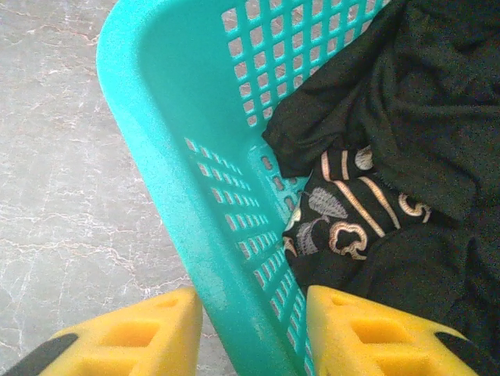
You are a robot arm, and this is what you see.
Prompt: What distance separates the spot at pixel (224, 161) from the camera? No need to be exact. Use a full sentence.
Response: The distance between the lens and the spot at pixel (224, 161) is 6in.

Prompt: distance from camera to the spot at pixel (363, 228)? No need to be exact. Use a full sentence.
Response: From the viewpoint of this photo, the spot at pixel (363, 228) is 6in away.

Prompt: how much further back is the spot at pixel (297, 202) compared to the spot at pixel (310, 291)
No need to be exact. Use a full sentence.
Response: Relative to the camera, the spot at pixel (297, 202) is deeper than the spot at pixel (310, 291) by 3in.

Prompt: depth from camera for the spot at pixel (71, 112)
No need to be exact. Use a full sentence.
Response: From where the picture was taken, the spot at pixel (71, 112) is about 8in away.

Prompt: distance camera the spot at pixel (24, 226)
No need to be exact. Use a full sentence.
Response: Relative to the camera, the spot at pixel (24, 226) sits at a depth of 8in.

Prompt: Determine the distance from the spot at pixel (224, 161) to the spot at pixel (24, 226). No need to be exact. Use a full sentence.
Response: Between the spot at pixel (224, 161) and the spot at pixel (24, 226), the distance is 6in.

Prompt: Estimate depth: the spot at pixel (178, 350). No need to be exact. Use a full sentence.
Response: From the lens, the spot at pixel (178, 350) is about 3in away.

